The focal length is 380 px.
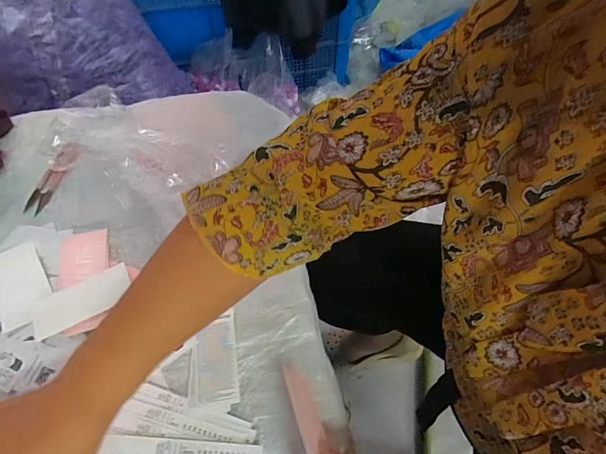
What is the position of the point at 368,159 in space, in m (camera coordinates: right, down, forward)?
(0.043, -0.044, 0.250)

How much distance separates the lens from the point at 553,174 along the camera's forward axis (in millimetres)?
201

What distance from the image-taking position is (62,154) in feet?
1.569

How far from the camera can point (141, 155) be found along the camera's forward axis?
0.449m

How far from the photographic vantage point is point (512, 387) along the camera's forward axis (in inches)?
11.47

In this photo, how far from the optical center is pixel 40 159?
0.481 metres

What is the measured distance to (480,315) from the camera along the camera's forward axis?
0.291 metres

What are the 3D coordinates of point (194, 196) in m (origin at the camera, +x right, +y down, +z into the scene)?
(-0.083, -0.023, 0.291)

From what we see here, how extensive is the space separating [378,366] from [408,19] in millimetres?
1394

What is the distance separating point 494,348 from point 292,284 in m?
0.192

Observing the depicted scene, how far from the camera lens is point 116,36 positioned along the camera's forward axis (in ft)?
2.861

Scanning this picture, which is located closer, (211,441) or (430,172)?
(430,172)

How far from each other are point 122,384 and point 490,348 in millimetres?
273

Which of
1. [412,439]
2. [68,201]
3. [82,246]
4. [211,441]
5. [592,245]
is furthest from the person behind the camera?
[412,439]

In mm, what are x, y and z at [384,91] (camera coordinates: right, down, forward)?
(53, -88, 249)

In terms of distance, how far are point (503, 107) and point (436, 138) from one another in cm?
3.8

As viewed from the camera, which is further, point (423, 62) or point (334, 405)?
point (334, 405)

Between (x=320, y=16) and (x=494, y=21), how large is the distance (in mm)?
1111

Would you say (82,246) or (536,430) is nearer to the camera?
(536,430)

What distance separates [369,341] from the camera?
31.85 inches

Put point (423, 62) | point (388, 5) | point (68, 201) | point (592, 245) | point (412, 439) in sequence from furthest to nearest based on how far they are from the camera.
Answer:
point (388, 5)
point (412, 439)
point (68, 201)
point (423, 62)
point (592, 245)

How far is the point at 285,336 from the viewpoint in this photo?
0.369 metres

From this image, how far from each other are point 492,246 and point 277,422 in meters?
0.228
